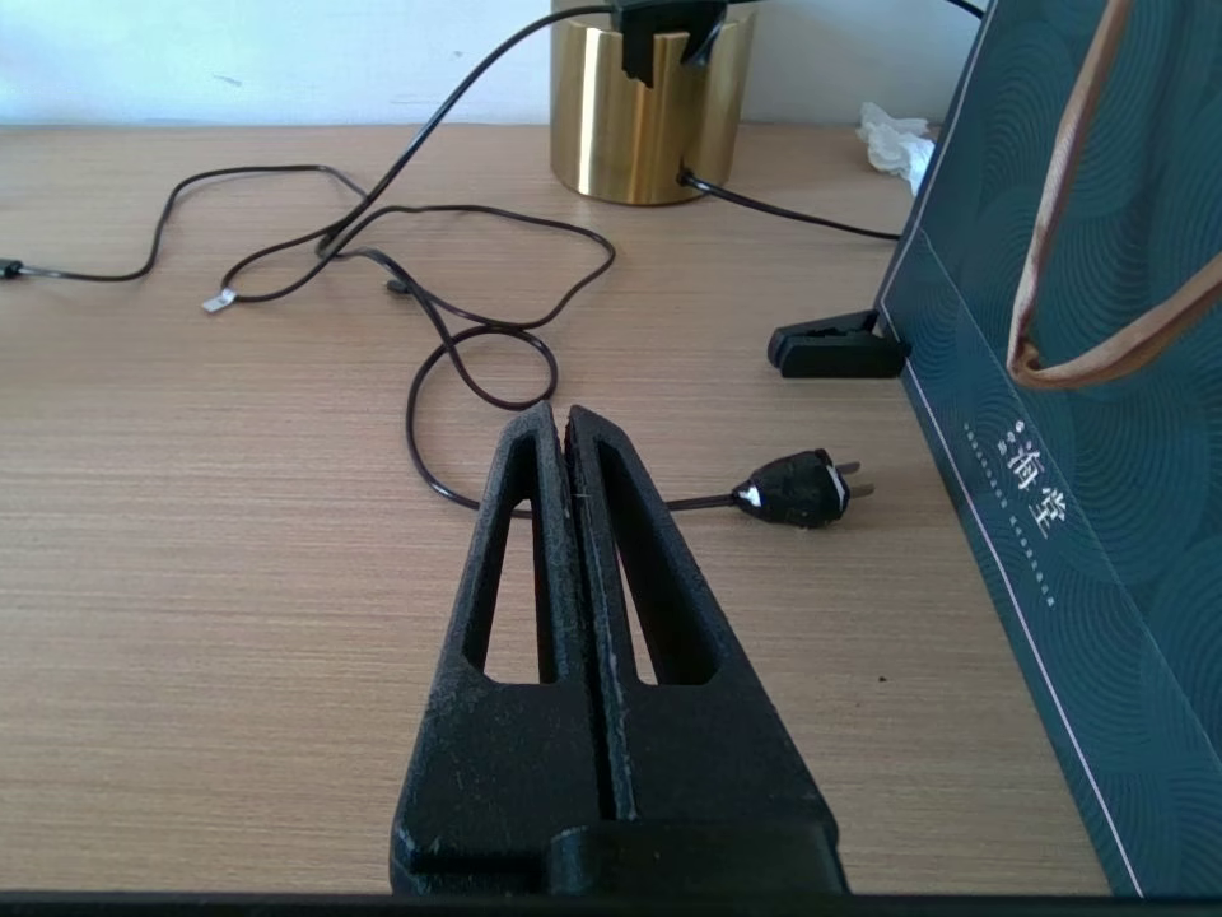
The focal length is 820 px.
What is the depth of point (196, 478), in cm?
35.9
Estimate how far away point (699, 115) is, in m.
0.461
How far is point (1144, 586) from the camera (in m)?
0.236
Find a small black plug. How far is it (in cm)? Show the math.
Pixel: (797, 492)
Opposite edges: (784, 458), (819, 526)
Span in pixels = √((819 - 784)² + (526 - 458)²) = 76 px
True span ≈ 3.0 cm
Depth = focal length · true span / span in pixels = 820 · 3.0 / 76 = 32.4 cm
